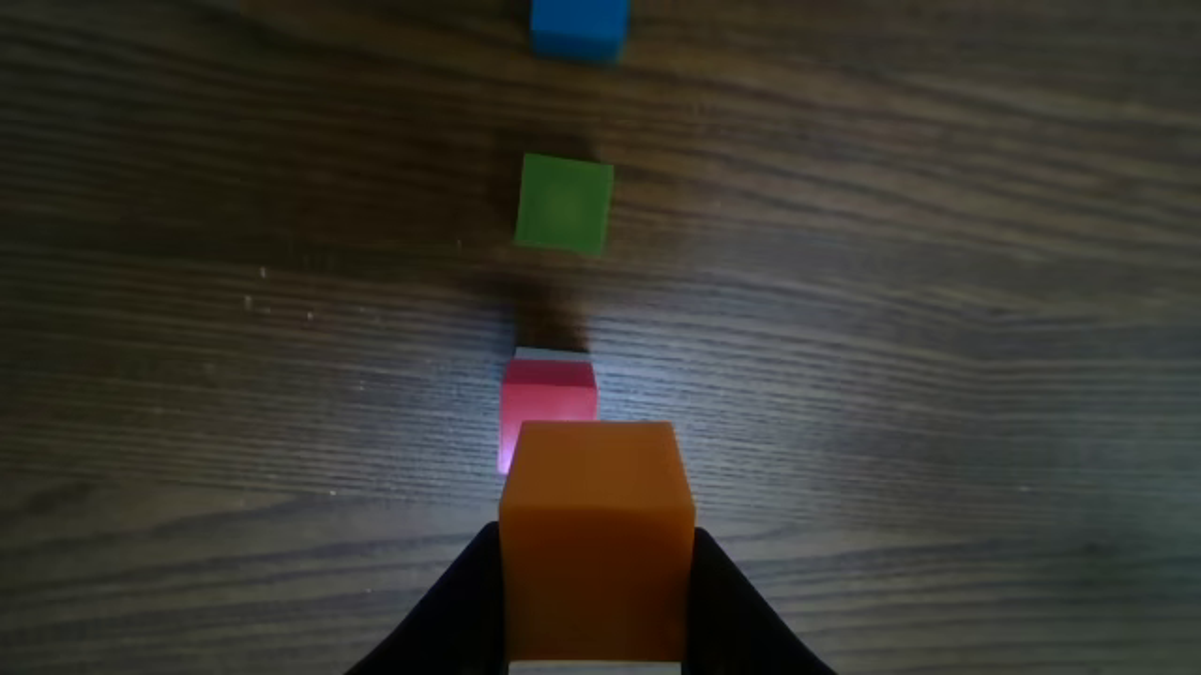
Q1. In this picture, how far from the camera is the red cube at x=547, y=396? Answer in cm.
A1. Looks like 16.2 cm.

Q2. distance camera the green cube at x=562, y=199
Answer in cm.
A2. The depth is 17.3 cm.

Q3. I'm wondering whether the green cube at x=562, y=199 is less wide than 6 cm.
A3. Yes

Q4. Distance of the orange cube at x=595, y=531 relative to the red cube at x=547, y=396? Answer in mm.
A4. Around 82 mm, point to point.

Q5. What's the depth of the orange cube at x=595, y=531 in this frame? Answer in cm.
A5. That's 8.1 cm.

